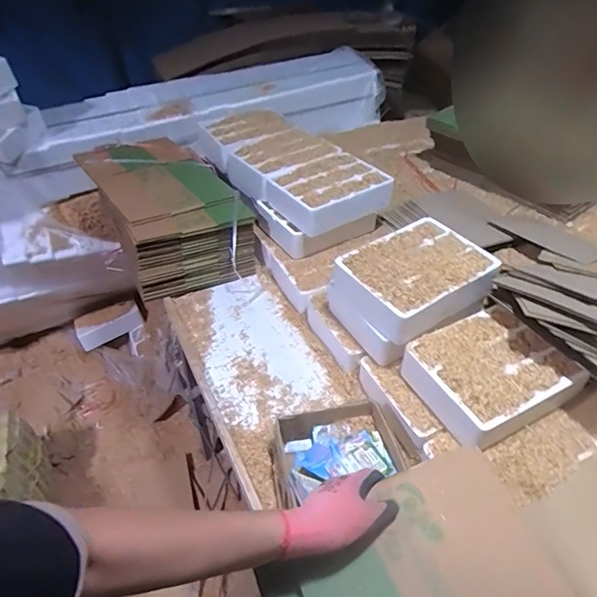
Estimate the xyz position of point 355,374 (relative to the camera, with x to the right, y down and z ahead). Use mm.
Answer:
(107, 142, 868)

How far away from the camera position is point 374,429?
772 mm

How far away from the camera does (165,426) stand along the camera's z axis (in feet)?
5.45

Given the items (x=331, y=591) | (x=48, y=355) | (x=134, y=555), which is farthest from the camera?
(x=48, y=355)

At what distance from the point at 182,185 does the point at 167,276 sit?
0.802ft

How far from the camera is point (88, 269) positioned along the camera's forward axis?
148.6 centimetres

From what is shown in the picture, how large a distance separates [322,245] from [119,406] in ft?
3.51

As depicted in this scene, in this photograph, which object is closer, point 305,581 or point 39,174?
point 305,581

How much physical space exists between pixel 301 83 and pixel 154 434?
4.311ft

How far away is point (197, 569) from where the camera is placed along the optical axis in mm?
427

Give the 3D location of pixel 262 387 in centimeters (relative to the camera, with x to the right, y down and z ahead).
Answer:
(-6.8, 17.1, 89.0)

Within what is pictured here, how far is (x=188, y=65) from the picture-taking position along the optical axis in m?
1.88

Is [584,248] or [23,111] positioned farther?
[23,111]

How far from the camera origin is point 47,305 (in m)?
1.60

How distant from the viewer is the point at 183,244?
1017mm

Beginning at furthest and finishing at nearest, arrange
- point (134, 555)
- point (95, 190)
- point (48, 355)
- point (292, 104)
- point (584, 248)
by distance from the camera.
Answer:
point (48, 355), point (292, 104), point (95, 190), point (584, 248), point (134, 555)

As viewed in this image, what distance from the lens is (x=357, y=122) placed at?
1719 mm

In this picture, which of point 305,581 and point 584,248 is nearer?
point 305,581

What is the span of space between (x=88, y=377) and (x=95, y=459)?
1.040 feet

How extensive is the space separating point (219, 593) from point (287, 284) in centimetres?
88.7

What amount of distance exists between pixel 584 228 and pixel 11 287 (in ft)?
5.39

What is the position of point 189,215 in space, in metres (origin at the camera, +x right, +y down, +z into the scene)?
(-0.241, -0.184, 1.024)

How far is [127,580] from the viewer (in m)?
0.40
